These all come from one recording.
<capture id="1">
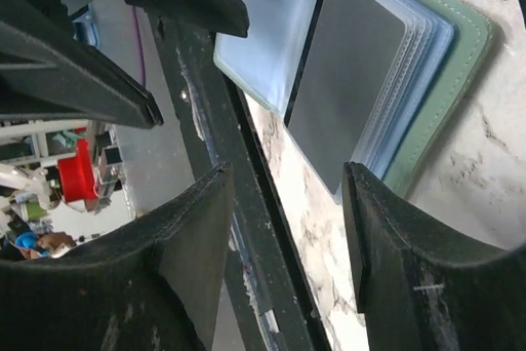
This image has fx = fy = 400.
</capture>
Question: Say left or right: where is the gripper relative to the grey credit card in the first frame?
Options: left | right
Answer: left

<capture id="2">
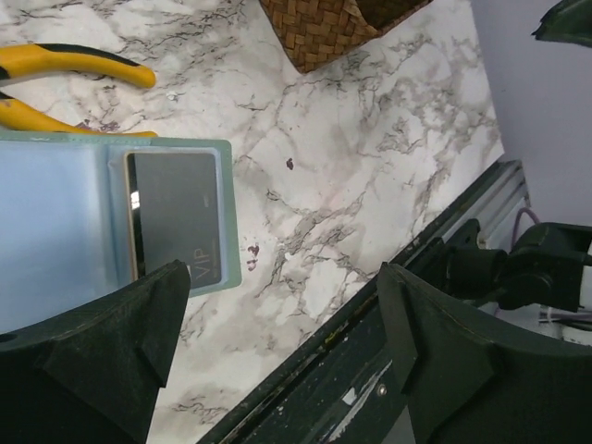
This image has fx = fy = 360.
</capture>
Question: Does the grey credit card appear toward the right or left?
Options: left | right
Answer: left

